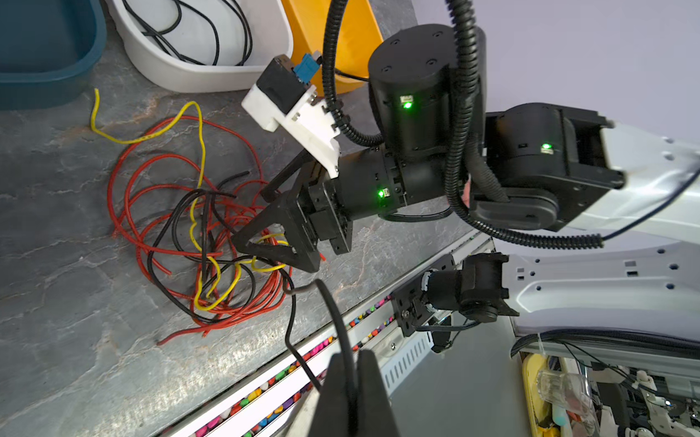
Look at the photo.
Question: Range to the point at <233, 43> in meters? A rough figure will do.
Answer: 0.33 m or so.

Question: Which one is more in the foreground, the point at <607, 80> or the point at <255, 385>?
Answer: The point at <255, 385> is nearer.

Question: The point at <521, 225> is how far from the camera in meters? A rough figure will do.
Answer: 0.20 m, roughly.

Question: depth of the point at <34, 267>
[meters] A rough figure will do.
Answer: The point at <34, 267> sits about 0.20 m away.

